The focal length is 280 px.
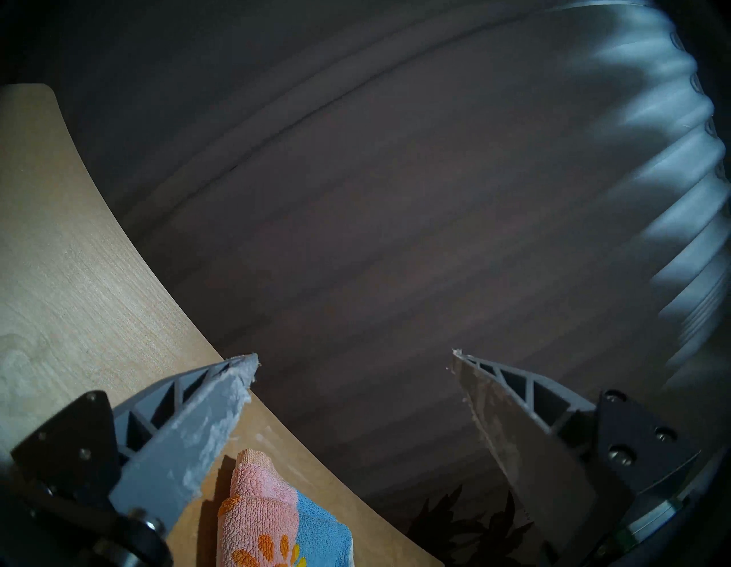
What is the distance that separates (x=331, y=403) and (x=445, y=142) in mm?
945

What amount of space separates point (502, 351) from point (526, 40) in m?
0.992

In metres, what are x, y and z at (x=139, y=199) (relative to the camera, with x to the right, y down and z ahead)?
(-0.651, -0.244, 0.731)

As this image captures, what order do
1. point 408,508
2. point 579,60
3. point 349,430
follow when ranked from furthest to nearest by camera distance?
point 408,508, point 349,430, point 579,60

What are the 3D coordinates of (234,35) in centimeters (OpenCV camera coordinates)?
(-32.8, -64.1, 60.1)

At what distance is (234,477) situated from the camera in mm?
220

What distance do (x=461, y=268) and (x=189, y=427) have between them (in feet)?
2.827

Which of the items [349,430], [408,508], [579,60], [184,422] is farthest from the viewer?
[408,508]

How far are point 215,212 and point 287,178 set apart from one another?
0.232 m

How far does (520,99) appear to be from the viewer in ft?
2.295

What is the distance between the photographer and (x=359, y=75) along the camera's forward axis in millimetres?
665

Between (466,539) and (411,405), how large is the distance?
0.669 metres

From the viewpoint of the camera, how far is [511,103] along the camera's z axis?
0.704 metres

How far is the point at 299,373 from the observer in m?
0.966

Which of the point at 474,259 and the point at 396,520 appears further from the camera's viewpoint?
the point at 396,520

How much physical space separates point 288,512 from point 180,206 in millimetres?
823

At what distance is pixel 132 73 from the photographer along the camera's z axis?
1.963 feet

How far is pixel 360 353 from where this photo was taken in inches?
36.98

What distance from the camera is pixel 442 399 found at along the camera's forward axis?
100.9 cm

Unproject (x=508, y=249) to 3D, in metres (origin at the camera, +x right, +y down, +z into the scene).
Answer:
(0.461, -0.102, 0.835)

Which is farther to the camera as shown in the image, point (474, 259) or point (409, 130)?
point (474, 259)

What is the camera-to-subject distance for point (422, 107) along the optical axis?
27.56 inches

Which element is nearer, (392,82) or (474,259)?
(392,82)
